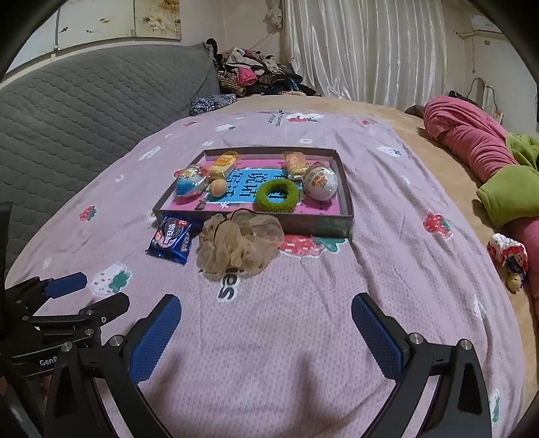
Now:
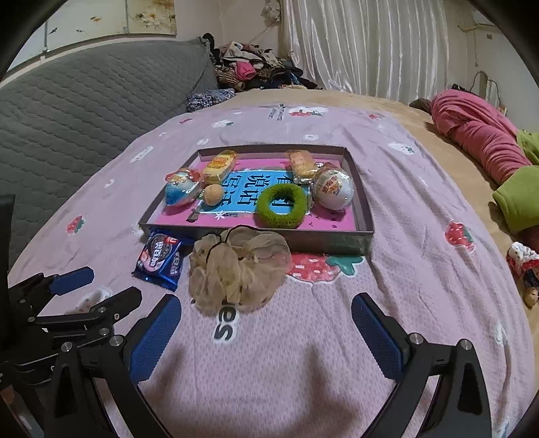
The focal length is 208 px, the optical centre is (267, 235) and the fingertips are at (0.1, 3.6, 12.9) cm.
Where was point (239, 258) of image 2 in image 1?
[241, 234]
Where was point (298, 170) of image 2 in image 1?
[292, 168]
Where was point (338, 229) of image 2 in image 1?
[323, 214]
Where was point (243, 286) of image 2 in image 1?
[244, 253]
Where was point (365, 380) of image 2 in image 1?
[346, 333]
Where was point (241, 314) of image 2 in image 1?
[241, 279]
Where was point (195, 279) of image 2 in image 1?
[204, 251]
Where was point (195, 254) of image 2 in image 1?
[204, 231]
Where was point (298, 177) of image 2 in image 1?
[292, 174]
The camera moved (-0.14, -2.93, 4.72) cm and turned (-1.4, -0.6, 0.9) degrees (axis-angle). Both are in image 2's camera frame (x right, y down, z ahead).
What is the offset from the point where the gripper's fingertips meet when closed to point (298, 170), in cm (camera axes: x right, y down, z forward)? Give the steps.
Match in image 1: (292, 168)
Lens distortion: small
With the camera's turn undone = (292, 168) rotated by (1.4, 0.6, -0.9) degrees = (293, 162)
Disparity in y = 162 - 170 = -8 px, too small to triangulate
Depth ≈ 30.8 cm
Right of the camera ≈ 4.8 cm
Down from the camera ≈ -10.1 cm
From the fingertips = (right, down, depth) - fingertips = (4.8, -10.1, 30.8) - (0.1, 3.6, 12.9) = (4.7, -13.7, 17.9) cm
Is that point where the fingertips would close? no
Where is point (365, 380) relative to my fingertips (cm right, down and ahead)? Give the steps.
Match in image 1: (346, 333)
Lens distortion: too large to triangulate
Depth ≈ 11.9 cm
Right of the camera ≈ 7.6 cm
Down from the camera ≈ 11.3 cm
From the fingertips = (right, down, depth) - fingertips = (7.6, 11.3, 11.9) - (0.1, 3.6, 12.9) = (7.5, 7.7, -1.0) cm
Is that point where the fingertips would close? no
